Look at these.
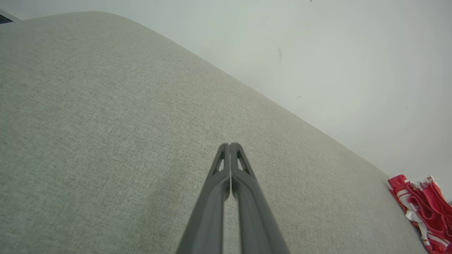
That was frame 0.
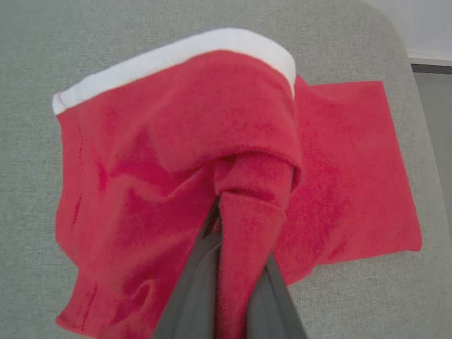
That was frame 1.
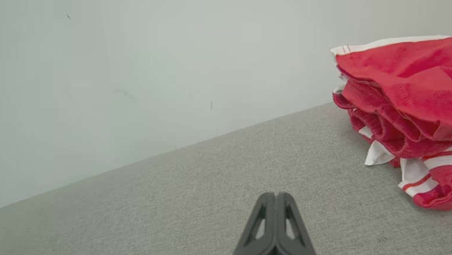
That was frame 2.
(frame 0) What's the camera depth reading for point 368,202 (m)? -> I'd estimate 0.305 m.
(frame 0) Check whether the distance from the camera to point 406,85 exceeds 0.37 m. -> Yes
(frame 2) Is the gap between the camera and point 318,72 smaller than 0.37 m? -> No
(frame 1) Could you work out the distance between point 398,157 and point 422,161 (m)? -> ~0.032 m
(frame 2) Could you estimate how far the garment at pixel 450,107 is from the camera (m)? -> Looks like 0.182 m.
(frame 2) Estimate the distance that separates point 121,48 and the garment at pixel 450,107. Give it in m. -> Around 0.584 m.
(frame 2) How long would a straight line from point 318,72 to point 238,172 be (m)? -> Best guess: 0.381 m.
